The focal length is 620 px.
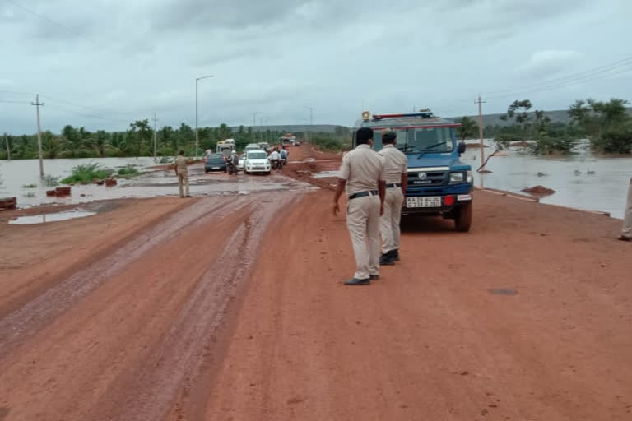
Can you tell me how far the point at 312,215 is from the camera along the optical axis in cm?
1542

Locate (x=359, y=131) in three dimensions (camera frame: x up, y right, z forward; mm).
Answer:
(959, 527, 7562)

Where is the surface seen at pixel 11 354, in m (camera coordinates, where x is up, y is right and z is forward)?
(-1.25, -2.62, 5.34)

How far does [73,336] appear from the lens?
5.79 m

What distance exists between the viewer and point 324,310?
6430 mm

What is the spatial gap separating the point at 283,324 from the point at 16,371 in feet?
7.61

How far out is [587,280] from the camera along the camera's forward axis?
25.3 ft

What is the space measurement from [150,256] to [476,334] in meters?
6.01

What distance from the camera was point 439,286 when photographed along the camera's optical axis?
294 inches

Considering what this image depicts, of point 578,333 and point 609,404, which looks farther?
point 578,333

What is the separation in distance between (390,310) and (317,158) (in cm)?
5919

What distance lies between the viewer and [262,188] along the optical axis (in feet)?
88.8

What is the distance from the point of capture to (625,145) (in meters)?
64.5

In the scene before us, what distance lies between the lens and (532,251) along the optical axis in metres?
9.96

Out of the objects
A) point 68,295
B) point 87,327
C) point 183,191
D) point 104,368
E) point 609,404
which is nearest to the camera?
point 609,404

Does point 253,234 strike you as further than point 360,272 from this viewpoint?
Yes

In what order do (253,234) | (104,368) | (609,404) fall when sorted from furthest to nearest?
(253,234), (104,368), (609,404)

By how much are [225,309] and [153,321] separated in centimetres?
76

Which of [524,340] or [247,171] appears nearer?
[524,340]

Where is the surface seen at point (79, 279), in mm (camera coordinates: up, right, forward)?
(-935, -3180, 8328)

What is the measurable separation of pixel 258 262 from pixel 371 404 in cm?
518

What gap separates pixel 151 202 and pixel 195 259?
38.8 feet

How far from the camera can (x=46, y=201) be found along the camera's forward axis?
2622cm
